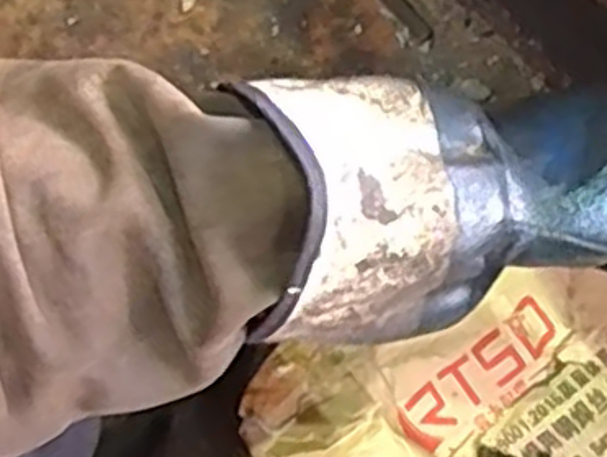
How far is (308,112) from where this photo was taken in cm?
32.6

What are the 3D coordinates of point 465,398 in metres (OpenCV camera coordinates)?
(0.138, 0.145, 0.821)

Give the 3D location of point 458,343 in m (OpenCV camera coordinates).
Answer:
(0.131, 0.097, 0.813)

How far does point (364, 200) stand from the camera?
0.307m

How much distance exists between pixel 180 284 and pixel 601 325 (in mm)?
573

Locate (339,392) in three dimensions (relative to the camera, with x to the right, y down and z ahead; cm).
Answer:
(2.9, 13.1, 77.0)

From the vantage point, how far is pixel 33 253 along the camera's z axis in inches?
12.75

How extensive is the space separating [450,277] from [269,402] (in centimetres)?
42.8

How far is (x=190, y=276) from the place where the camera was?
0.331m

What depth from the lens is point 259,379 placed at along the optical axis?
0.755m

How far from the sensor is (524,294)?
2.698 ft

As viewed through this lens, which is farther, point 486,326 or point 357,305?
point 486,326

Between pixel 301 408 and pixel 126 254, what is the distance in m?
0.449

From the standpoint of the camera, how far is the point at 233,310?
326mm

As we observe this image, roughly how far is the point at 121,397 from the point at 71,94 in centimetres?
11.8

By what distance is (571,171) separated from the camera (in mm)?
342

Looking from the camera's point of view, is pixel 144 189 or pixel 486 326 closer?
pixel 144 189

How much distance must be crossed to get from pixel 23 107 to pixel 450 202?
15.7cm

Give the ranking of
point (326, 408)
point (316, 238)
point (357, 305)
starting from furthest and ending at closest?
point (326, 408) → point (357, 305) → point (316, 238)

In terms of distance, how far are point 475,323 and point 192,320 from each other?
51.3cm

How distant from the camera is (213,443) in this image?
833 mm

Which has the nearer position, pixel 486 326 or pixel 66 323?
pixel 66 323

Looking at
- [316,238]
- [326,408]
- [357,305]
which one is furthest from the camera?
[326,408]
